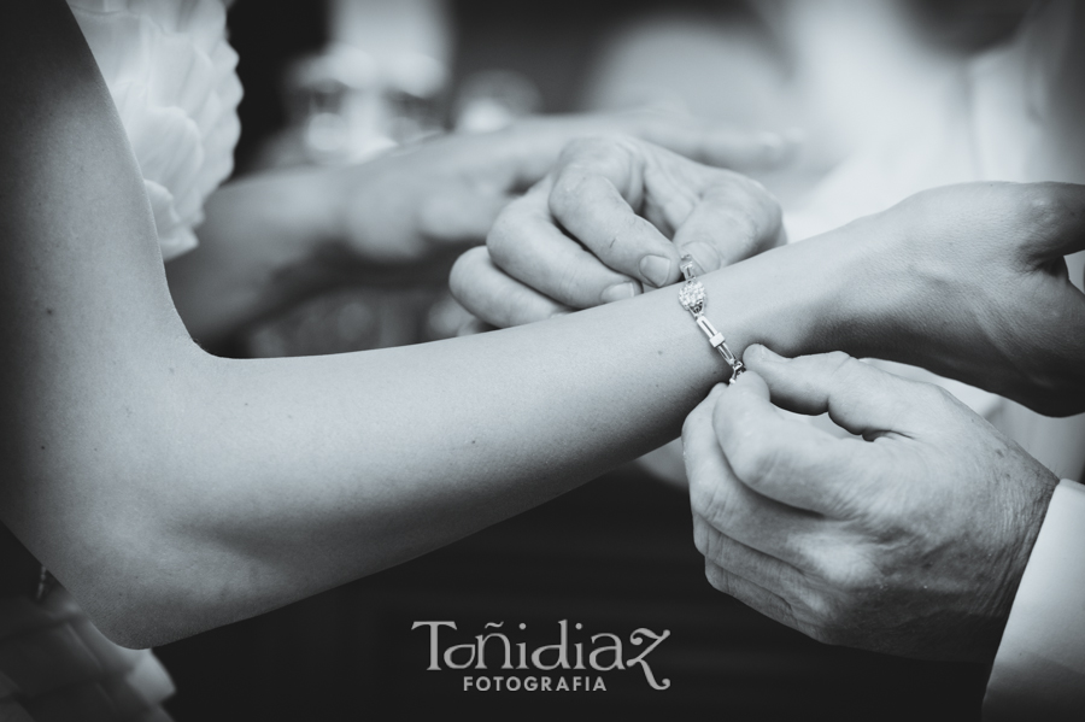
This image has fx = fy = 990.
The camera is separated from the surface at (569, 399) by 329 mm.
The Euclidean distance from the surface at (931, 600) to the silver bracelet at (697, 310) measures 121 mm.
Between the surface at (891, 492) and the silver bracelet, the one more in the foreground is the surface at (891, 492).
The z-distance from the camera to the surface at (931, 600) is 313 mm.
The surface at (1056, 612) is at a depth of 314 mm.
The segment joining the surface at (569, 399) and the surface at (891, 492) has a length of 104 mm.
